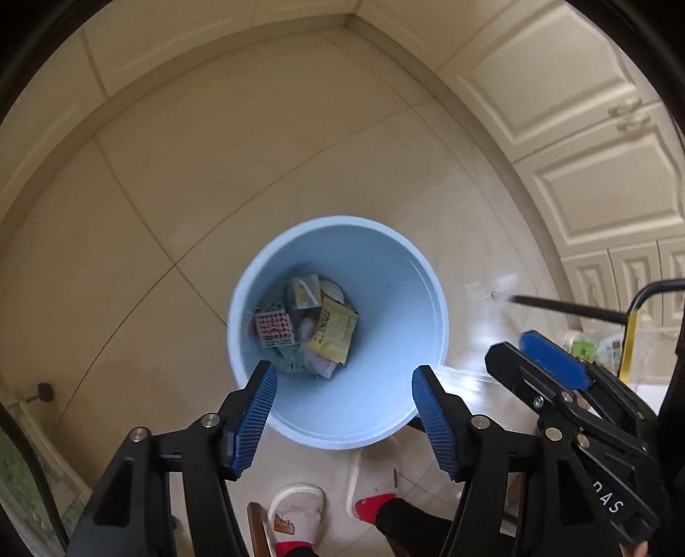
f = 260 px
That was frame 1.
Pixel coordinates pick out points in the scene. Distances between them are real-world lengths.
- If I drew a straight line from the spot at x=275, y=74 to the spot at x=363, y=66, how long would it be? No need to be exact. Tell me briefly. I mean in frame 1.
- It comes to 11 inches.
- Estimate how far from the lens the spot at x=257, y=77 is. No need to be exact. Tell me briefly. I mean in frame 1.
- 21 inches or so.
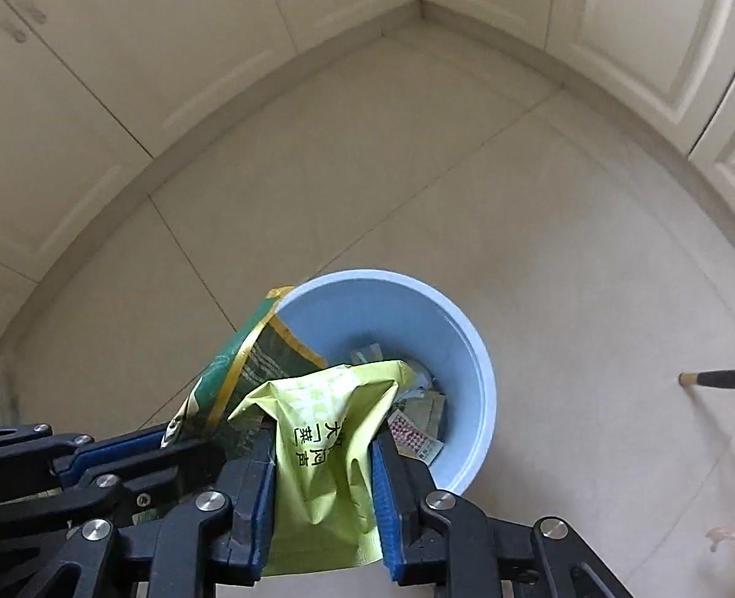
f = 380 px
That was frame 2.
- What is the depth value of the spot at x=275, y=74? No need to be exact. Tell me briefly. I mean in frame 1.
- Somewhere near 21 inches.
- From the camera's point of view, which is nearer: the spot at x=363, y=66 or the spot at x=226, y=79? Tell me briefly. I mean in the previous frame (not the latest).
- The spot at x=226, y=79 is closer to the camera.
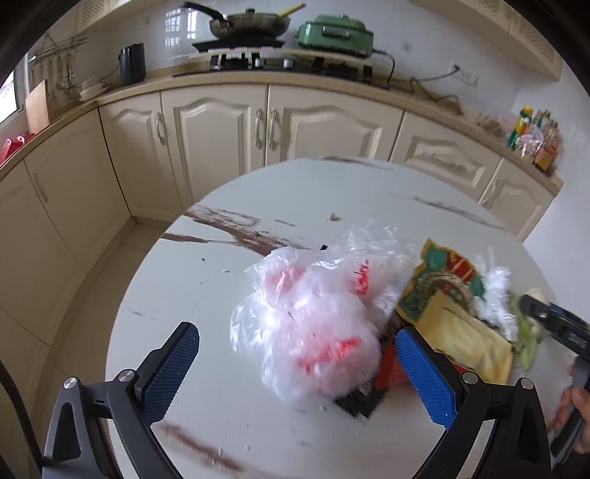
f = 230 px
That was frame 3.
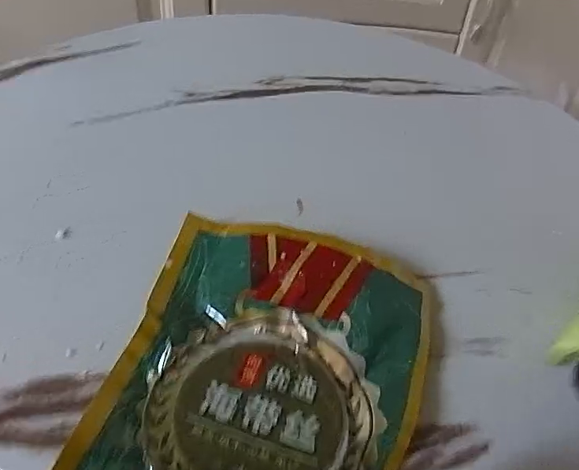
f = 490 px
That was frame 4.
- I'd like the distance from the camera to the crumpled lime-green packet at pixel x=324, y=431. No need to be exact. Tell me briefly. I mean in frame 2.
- 4 inches from the camera.
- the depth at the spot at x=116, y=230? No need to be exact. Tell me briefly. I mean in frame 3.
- Approximately 40 inches.
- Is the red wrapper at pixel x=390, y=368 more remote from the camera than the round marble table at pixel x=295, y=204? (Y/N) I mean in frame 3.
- N.
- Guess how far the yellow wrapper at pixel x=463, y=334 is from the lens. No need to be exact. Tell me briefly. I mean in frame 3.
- I'd estimate 7 inches.
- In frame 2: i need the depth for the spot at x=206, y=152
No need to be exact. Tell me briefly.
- Looks like 25 inches.
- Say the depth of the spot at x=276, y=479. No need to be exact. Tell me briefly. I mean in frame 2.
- The depth is 4 inches.
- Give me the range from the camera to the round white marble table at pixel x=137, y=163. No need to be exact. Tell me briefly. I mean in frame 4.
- 10 inches from the camera.
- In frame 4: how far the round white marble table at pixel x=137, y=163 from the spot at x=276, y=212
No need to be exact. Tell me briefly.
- Roughly 3 inches.
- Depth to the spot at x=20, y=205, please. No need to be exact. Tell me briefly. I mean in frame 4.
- Close to 9 inches.
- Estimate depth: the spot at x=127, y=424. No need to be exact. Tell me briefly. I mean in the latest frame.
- Looks like 7 inches.
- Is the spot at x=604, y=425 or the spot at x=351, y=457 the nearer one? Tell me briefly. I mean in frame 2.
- Pretty sure it's the spot at x=351, y=457.
